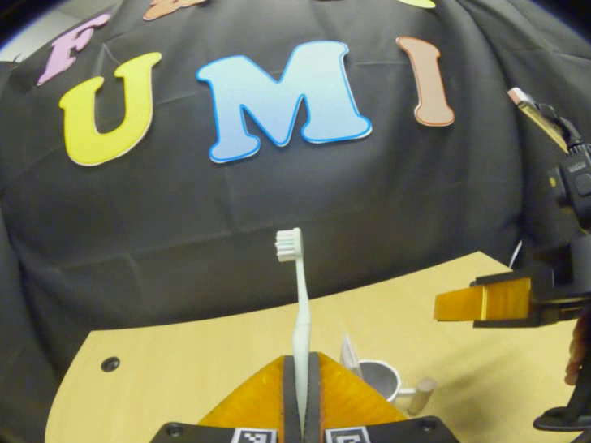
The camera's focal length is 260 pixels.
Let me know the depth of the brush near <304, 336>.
127 mm
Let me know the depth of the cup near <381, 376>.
270 mm
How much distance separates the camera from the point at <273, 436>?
55 mm
